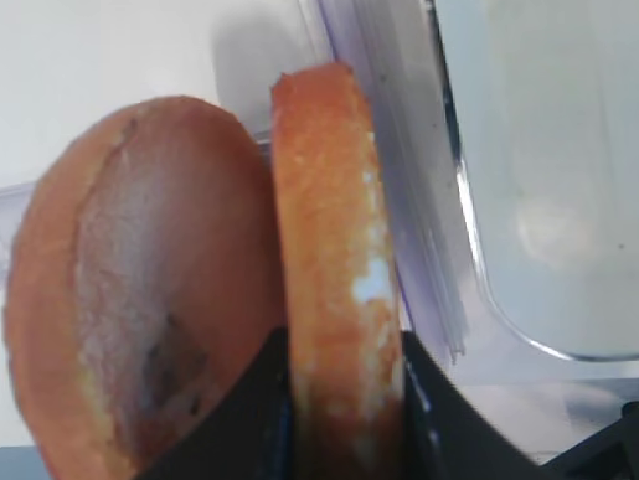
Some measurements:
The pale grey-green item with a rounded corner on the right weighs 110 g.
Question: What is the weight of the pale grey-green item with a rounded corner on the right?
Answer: 110 g

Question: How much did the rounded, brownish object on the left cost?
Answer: Can't tell from the photo

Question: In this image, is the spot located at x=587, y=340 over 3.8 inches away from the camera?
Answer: yes

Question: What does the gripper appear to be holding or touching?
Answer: A long orange stick-shaped object

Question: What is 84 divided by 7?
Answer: 12

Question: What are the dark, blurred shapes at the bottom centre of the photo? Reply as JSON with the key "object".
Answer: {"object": "gripper fingers"}

